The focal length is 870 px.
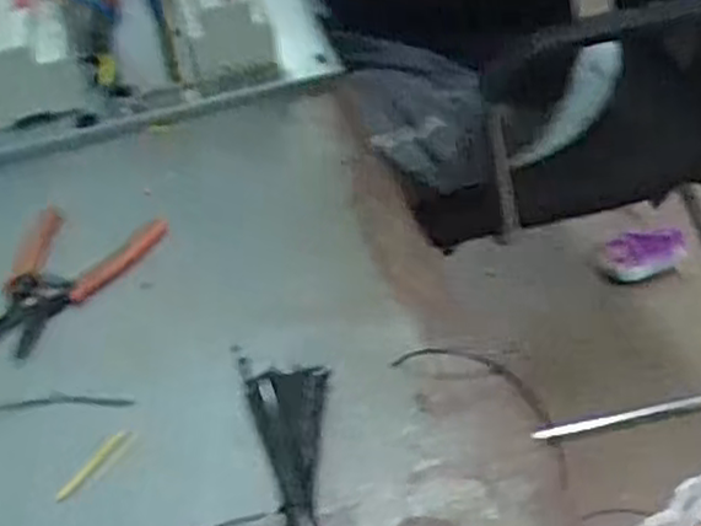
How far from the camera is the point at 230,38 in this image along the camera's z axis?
0.820 metres

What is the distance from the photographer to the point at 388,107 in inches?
36.08

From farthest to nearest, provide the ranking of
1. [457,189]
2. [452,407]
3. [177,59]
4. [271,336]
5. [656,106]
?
[656,106] → [457,189] → [177,59] → [271,336] → [452,407]

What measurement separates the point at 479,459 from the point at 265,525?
0.403 ft

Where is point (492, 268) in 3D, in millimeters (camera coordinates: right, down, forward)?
(254, 10, 1551)

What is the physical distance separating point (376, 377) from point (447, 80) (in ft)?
1.603

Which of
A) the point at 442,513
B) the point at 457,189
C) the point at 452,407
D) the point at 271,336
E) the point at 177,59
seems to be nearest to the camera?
the point at 442,513

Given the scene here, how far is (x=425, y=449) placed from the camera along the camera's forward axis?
1.635 ft

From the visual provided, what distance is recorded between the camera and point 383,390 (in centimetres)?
53.7

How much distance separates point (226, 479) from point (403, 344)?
5.36 inches

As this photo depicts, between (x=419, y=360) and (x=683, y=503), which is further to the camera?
(x=419, y=360)

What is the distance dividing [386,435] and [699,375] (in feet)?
2.976

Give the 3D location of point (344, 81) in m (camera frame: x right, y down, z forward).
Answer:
(-0.006, -0.186, 0.901)

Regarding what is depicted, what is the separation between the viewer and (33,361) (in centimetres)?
59.3

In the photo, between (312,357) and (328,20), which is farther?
(328,20)

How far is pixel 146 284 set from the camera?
65.6 centimetres

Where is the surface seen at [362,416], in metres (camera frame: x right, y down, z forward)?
(0.007, 0.091, 0.522)

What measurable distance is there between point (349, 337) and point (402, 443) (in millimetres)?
88

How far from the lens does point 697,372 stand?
4.152ft

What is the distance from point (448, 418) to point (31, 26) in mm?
517

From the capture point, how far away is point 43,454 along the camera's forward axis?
1.761 feet

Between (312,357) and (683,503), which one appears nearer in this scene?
(683,503)

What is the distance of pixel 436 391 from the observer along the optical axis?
20.90 inches
